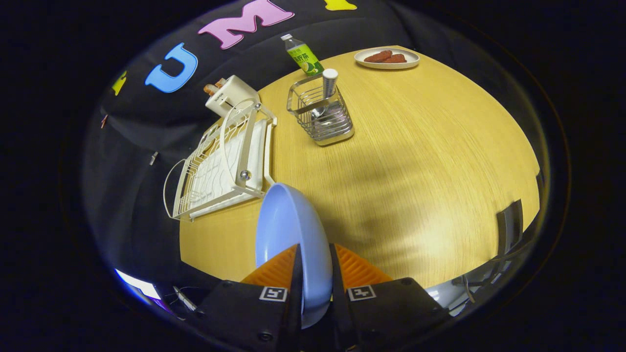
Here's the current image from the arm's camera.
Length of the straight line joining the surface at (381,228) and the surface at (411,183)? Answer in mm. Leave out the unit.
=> 72
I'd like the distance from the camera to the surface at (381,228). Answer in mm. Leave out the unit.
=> 169
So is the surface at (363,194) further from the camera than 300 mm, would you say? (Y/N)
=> N
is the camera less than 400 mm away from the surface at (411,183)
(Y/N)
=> Y
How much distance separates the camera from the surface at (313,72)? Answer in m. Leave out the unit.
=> 0.354
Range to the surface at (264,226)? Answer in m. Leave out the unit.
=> 0.220
